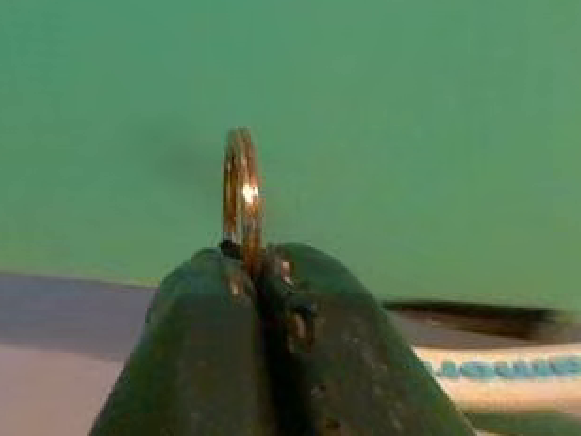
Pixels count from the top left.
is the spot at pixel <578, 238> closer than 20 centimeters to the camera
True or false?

false

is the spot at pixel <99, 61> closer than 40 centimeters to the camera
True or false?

true

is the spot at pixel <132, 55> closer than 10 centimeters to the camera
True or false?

false

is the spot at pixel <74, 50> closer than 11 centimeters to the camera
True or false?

false

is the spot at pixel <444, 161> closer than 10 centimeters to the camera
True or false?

false

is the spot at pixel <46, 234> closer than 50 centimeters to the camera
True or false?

true

